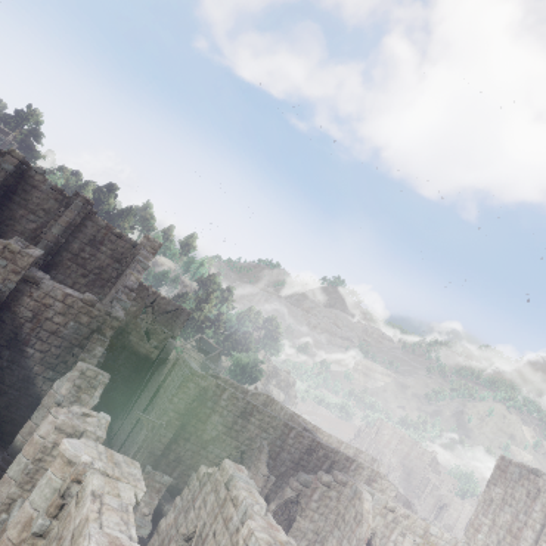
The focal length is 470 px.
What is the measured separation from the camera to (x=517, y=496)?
90.4ft

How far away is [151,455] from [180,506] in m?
10.5

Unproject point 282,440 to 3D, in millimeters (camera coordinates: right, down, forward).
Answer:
(754, 10355, 29003)

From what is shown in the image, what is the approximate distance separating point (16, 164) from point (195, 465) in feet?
67.9

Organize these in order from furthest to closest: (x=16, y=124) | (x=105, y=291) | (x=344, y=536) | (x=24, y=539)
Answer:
(x=16, y=124) > (x=105, y=291) > (x=344, y=536) > (x=24, y=539)

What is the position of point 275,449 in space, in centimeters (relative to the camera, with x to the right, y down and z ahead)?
(30, 1083, 2887)

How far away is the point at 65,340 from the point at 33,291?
8.64 ft

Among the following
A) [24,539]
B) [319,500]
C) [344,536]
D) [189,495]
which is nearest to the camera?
[24,539]

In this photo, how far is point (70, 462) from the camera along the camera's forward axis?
8.80 metres

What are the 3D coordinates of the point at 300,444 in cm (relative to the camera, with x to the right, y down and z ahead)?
(186, 1078, 2932)

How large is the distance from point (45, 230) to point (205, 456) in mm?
17039

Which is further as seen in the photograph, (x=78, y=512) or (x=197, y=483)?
(x=197, y=483)

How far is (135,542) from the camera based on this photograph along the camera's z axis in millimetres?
6996

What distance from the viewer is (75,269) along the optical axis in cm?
3177

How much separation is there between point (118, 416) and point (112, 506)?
33303mm

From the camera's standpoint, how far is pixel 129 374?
130ft

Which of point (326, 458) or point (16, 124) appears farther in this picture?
point (16, 124)

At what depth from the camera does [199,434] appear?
1087 inches

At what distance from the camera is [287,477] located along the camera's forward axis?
29.1 metres

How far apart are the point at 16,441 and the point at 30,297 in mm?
7099

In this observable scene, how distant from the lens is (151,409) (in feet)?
99.3

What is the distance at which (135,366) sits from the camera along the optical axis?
3989 cm

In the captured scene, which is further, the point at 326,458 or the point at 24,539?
the point at 326,458
